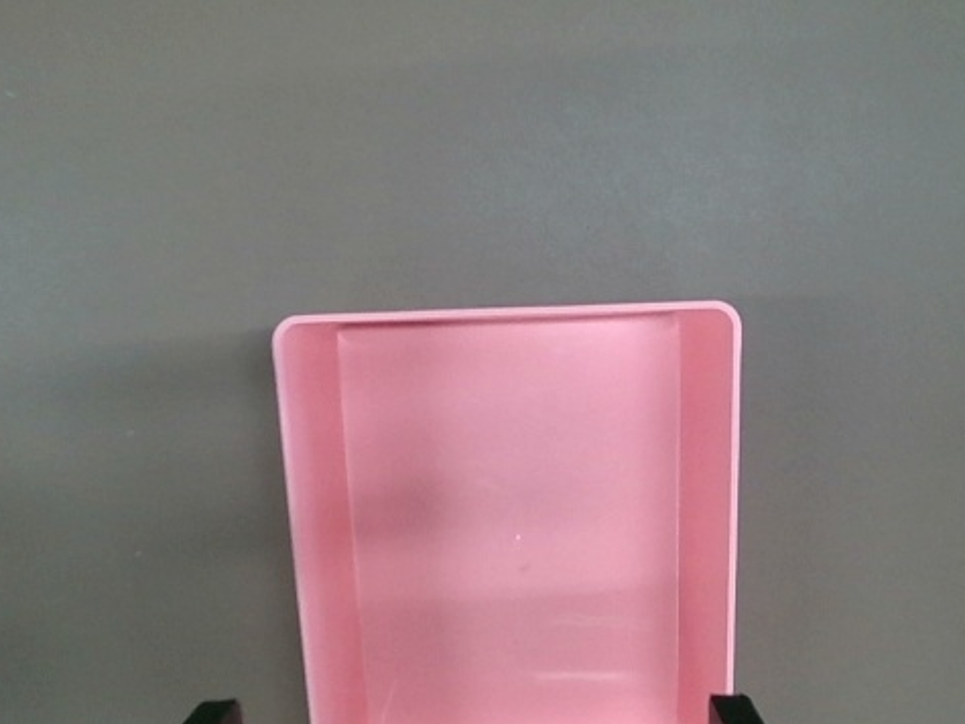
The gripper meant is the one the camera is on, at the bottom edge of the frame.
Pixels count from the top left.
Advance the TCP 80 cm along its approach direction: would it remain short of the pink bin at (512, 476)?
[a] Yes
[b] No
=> b
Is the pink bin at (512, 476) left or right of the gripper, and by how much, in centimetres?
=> right 0.4 cm
